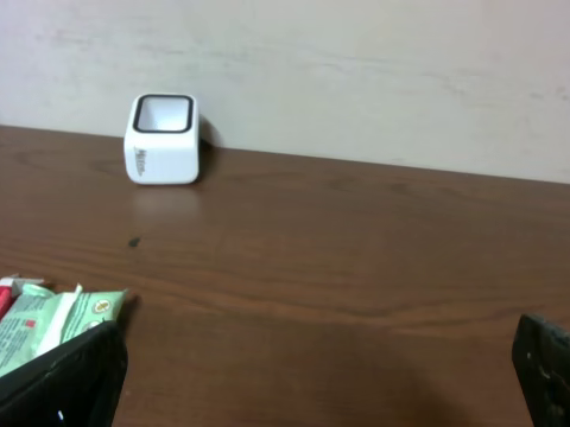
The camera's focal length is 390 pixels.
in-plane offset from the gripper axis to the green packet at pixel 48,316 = 18.7 centimetres left, then 10.7 centimetres down
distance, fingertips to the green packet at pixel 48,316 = 25.7 centimetres
